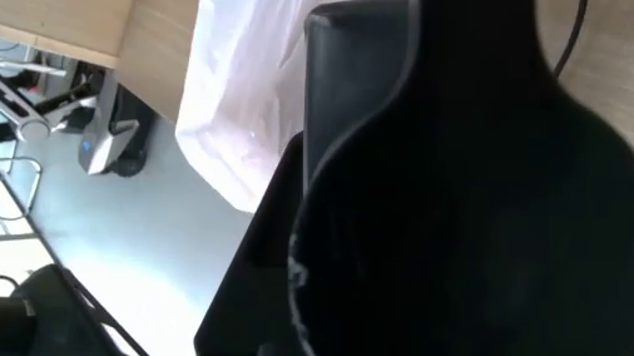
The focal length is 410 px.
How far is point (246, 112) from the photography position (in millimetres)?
438

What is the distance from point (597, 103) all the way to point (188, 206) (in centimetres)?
153.6

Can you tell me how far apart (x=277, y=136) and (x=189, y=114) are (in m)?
0.089

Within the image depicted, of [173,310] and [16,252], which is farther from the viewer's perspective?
[16,252]

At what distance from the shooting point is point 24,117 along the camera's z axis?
1.541m

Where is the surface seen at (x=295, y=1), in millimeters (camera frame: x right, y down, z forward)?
(-21, -175, 402)

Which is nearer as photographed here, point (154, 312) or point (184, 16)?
point (184, 16)

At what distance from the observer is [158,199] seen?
5.752 ft

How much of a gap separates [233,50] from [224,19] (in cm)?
2.9

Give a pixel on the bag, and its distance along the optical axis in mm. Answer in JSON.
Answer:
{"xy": [261, 77], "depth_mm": 428}

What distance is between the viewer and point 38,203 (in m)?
2.472

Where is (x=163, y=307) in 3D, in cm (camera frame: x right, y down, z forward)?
(-59.7, 50.7, 166.8)

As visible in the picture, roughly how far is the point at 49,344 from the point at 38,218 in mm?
2358

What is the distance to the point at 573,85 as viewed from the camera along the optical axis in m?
0.273

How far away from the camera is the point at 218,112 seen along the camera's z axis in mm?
419

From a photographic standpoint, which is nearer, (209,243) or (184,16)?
(184,16)

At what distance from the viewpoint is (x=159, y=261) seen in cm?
171.3

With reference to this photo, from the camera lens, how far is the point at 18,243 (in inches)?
92.87
